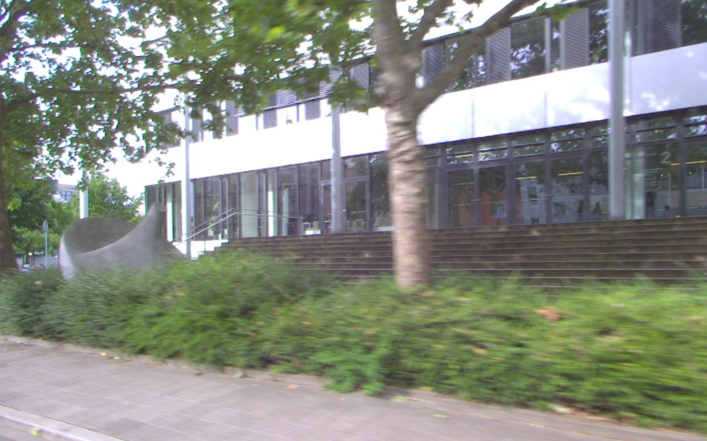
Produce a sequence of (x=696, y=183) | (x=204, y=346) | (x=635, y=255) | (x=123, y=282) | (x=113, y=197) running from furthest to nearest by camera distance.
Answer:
(x=113, y=197)
(x=696, y=183)
(x=635, y=255)
(x=123, y=282)
(x=204, y=346)

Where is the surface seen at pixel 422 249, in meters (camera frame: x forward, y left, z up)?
(5.39, -0.75, -0.30)

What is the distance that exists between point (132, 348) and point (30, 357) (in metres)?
1.89

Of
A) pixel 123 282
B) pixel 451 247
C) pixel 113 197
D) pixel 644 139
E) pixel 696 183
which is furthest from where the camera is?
pixel 113 197

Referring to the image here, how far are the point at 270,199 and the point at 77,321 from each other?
1698cm

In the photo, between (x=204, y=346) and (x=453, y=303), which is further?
(x=204, y=346)

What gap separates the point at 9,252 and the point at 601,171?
2405cm

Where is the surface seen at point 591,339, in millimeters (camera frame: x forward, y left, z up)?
(4087, -1989, -954)

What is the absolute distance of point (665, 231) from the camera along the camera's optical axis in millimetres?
10516

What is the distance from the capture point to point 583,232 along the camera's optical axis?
11.7m

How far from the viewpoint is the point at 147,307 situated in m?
7.08

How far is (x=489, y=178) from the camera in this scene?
86.4ft

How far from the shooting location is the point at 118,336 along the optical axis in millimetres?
7045

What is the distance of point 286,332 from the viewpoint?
579 cm

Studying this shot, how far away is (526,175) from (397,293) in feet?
83.1

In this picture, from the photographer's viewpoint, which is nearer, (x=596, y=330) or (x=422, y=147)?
(x=596, y=330)

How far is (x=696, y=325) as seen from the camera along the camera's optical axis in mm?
3956

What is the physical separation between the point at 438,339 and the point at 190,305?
324 cm

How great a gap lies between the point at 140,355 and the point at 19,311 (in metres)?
3.06

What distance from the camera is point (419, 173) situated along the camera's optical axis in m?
5.39

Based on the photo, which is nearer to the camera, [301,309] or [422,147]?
[422,147]

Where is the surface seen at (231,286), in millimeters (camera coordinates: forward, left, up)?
(6359, 1522, -800)

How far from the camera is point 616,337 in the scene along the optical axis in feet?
13.9
